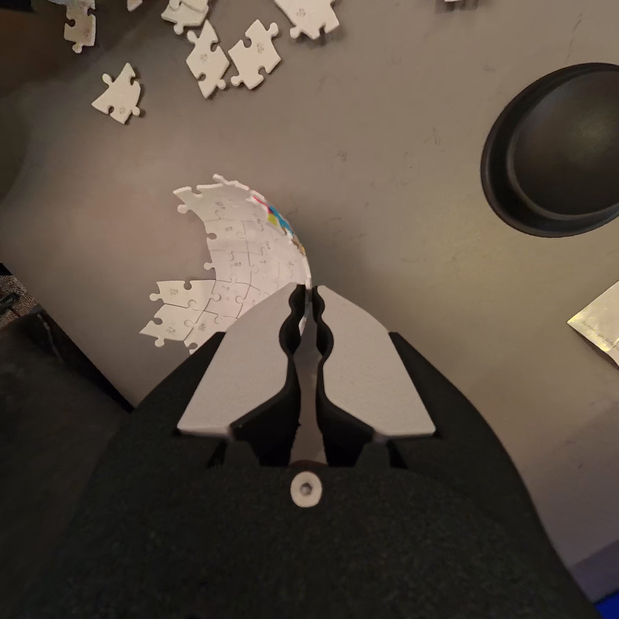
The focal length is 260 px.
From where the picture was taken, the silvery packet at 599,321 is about 0.164 metres away.
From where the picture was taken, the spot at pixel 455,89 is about 0.156 metres away.
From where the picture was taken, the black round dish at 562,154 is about 0.142 metres away.
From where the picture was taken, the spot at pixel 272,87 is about 0.173 metres away.
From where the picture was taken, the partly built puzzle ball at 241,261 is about 0.191 metres away.
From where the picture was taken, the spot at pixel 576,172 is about 0.142 metres away.
